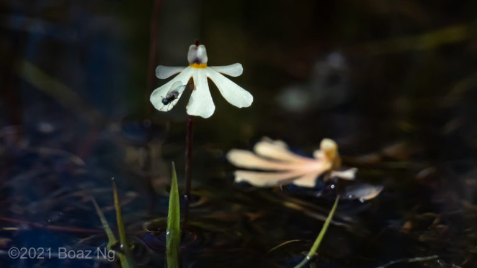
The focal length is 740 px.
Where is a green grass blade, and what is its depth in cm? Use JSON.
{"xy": [105, 225], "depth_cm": 7.5}
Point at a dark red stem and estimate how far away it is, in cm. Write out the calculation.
Pixel: (189, 166)
Endpoints: (186, 223), (190, 115)
Span in the image = sqrt((190 - 186)^2 + (223 - 115)^2) = 108 px
Physical span ≈ 1.1 cm
Depth = focal length * physical span / span in the image = 740 * 1.1 / 108 = 7.5 cm
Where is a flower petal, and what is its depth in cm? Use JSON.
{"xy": [264, 178], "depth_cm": 8.9}
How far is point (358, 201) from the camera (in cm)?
8.5
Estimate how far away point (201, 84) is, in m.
0.07
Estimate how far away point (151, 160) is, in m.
0.10
